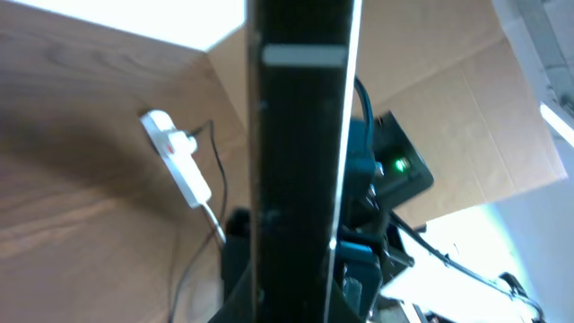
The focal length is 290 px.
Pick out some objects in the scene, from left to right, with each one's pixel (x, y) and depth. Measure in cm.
1. white power strip: [174, 146], 55.3 cm
2. cardboard box: [448, 72], 77.3 cm

